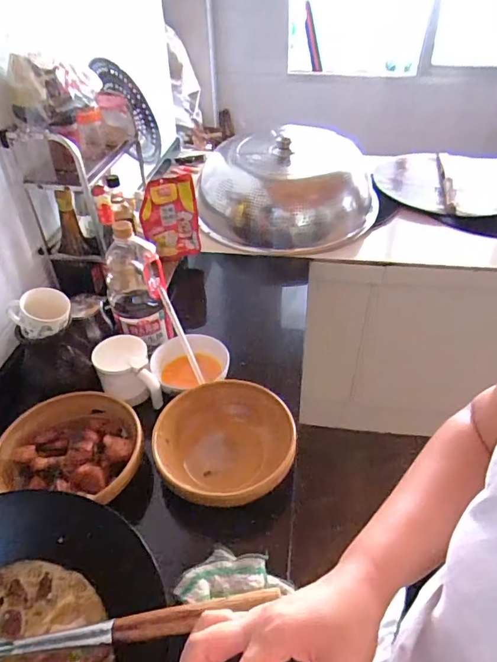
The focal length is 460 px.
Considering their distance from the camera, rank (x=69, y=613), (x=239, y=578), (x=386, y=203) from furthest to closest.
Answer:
(x=386, y=203), (x=239, y=578), (x=69, y=613)

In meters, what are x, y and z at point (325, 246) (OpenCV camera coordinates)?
(0.218, -0.242, 1.310)

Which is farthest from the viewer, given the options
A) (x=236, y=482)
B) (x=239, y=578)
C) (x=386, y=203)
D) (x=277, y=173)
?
(x=386, y=203)

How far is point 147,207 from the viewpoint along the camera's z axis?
3.759 ft

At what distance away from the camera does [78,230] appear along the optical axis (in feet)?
3.378

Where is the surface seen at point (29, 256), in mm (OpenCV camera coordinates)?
(-457, -155, 961)

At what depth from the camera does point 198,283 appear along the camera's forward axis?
132.5cm

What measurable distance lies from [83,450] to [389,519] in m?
0.524

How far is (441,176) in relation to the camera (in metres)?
1.604

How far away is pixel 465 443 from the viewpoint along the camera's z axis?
41.3 cm

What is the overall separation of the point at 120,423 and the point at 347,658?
0.596m

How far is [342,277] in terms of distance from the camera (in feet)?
4.271

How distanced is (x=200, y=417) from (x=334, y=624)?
0.511 metres

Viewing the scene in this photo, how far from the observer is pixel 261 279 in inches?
53.58

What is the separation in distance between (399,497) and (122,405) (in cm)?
55.0

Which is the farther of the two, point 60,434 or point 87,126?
point 87,126

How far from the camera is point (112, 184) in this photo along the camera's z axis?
1.071 metres

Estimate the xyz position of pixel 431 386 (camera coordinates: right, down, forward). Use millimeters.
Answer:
(627, 189, 1572)

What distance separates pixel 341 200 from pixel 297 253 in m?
0.213

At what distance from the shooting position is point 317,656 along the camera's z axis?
28.9 centimetres

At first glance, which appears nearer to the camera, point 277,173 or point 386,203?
point 277,173

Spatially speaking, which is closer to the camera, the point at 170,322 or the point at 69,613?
the point at 69,613

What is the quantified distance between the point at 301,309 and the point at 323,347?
0.486 feet
